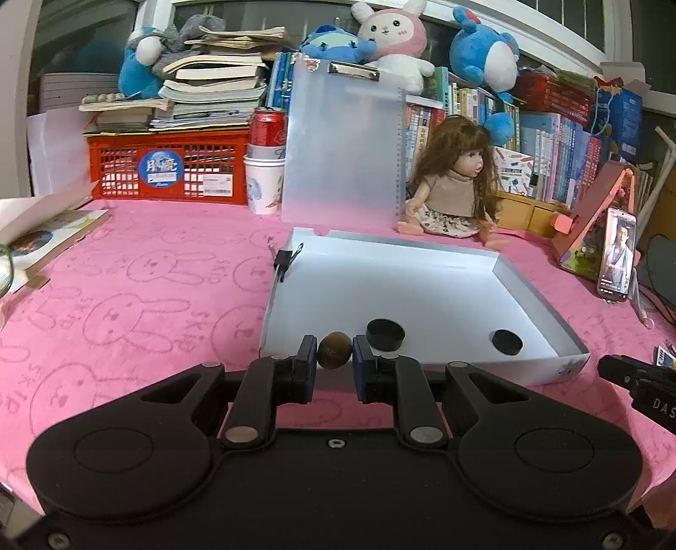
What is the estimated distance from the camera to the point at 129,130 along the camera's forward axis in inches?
18.99

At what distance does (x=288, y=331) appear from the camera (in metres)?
0.264

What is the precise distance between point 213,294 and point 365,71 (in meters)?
0.484

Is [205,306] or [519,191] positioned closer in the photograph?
[205,306]

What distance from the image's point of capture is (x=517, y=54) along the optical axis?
59.9 cm

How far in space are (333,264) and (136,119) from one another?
19.32 inches

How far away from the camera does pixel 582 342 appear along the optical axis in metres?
0.235

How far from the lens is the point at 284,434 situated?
61 mm

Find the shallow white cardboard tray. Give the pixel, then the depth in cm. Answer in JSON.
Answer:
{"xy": [451, 303], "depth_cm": 34.0}

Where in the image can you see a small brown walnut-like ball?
[334, 350]

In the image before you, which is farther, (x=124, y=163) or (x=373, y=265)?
(x=124, y=163)

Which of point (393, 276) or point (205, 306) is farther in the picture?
point (393, 276)

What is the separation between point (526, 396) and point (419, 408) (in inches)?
1.23

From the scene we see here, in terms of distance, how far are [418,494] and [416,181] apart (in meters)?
0.585

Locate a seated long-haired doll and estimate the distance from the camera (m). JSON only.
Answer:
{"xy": [454, 191], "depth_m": 0.542}

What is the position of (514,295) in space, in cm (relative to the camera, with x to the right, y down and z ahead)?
(23.5, 3.8, 36.7)

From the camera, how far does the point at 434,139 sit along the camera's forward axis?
516 mm

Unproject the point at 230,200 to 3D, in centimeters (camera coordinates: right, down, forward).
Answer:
(-20.1, -12.7, 57.1)

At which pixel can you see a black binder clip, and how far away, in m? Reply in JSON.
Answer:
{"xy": [284, 258], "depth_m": 0.316}

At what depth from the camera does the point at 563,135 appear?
0.586 metres

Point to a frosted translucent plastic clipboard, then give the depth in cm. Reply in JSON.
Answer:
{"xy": [344, 148], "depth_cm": 53.7}

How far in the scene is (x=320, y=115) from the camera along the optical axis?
20.39 inches
